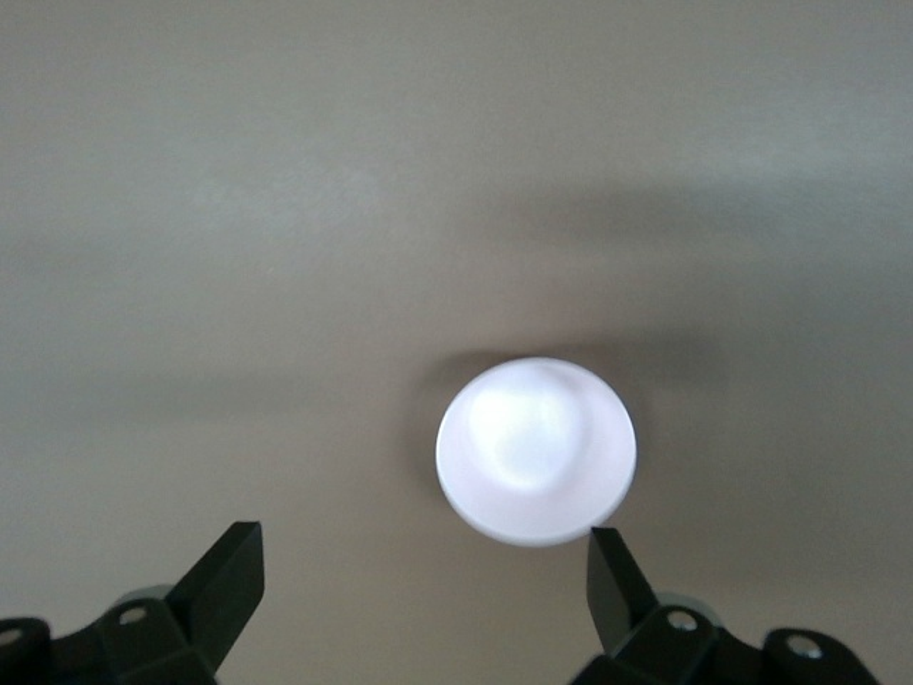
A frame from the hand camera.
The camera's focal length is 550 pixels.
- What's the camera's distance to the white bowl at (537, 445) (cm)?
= 37.2
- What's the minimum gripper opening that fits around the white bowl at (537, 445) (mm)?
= 121
